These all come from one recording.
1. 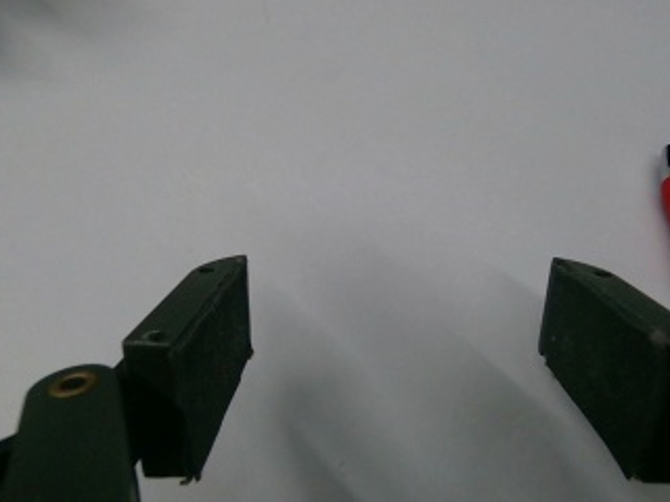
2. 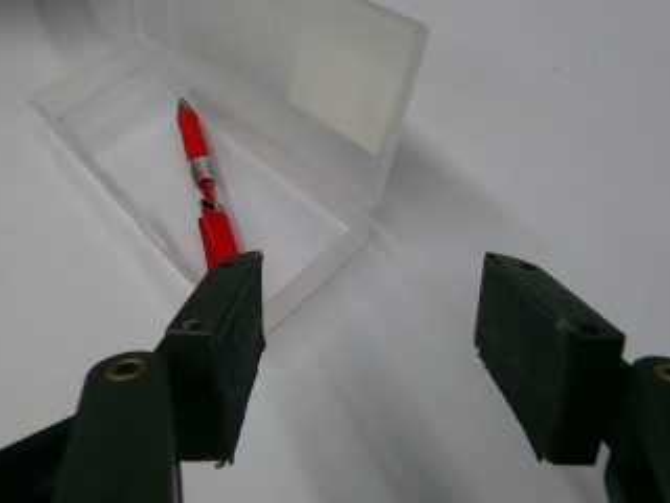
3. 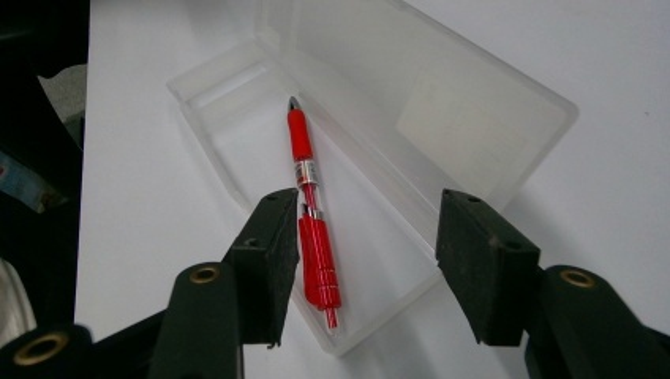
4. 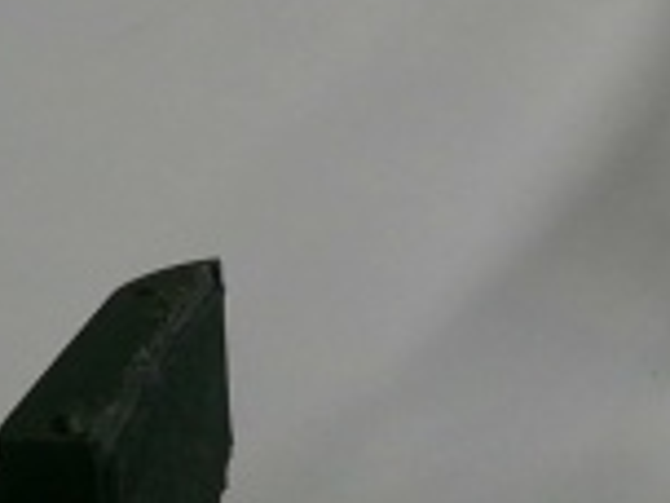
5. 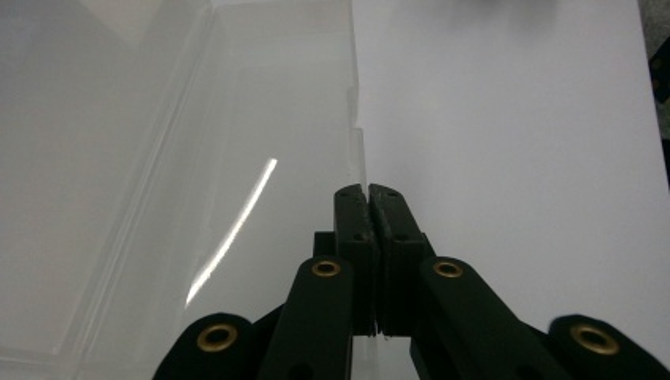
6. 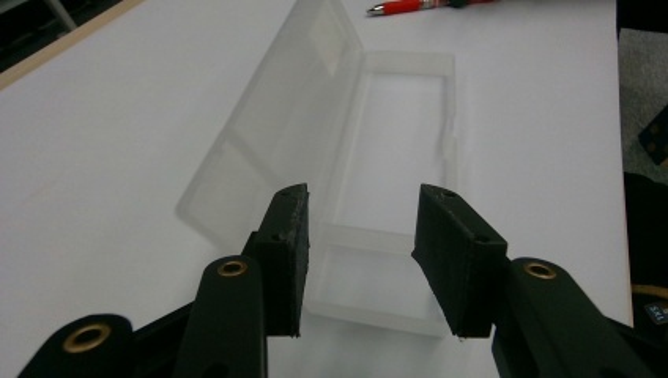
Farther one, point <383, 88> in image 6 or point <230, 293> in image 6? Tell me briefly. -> That's point <383, 88> in image 6.
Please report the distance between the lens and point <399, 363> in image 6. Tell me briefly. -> About 15.5 cm.
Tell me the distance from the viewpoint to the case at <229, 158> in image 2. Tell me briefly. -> It's 23.7 cm away.
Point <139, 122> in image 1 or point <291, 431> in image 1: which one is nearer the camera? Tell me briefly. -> Point <291, 431> in image 1, I think.
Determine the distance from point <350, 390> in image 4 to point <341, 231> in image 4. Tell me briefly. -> Best guess: 5.0 cm.
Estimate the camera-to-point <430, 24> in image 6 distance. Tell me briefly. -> Its depth is about 33.3 cm.
